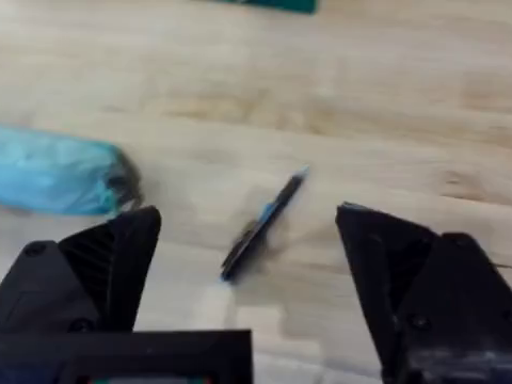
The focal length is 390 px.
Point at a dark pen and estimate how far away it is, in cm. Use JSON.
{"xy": [262, 224], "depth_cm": 38.5}
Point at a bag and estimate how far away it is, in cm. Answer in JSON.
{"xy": [17, 169], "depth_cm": 34.1}
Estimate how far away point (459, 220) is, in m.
0.37
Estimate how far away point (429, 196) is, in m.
0.38
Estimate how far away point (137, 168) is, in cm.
42.0
